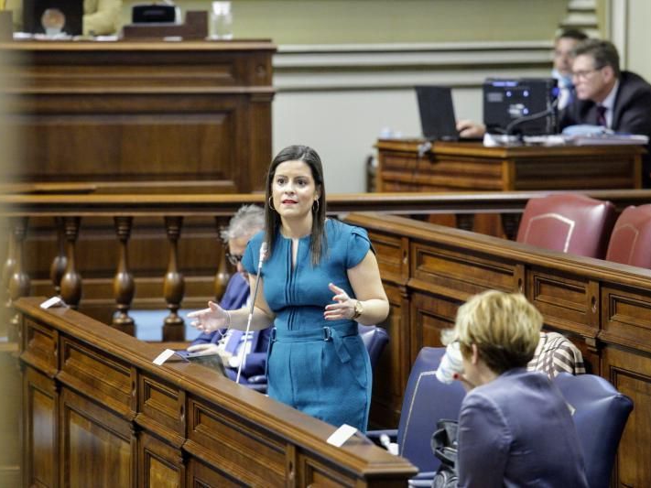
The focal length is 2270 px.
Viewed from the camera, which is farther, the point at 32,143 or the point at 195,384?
the point at 32,143

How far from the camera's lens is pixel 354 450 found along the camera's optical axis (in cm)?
456

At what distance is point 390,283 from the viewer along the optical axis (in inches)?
373

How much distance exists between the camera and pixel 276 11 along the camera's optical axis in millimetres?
19514

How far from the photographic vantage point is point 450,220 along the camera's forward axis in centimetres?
1292

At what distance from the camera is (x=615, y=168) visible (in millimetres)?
13025

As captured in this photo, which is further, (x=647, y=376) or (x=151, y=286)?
(x=151, y=286)

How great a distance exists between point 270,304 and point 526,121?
7.75 meters

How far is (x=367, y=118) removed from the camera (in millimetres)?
20080

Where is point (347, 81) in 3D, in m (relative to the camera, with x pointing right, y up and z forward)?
(0.19, 1.43, 19.95)

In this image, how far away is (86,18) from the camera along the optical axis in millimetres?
16428

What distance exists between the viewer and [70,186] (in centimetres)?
1259

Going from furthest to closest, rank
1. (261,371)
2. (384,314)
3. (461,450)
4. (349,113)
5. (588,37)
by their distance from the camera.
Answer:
(349,113), (588,37), (261,371), (384,314), (461,450)

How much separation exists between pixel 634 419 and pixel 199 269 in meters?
7.16

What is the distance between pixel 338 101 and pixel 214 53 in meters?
6.73

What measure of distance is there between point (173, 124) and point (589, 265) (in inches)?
267

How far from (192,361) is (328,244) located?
35.1 inches

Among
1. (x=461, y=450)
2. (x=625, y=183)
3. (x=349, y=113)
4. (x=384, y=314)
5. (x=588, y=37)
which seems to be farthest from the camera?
(x=349, y=113)

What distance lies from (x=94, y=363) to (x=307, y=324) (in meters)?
1.79

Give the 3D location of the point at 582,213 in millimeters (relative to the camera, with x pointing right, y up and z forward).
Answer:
(1003, 118, 8849)

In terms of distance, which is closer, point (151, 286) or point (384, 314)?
point (384, 314)

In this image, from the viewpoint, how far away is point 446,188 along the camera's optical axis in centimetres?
1407

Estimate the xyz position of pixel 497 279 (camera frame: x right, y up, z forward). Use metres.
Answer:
(0.61, -0.13, 8.06)
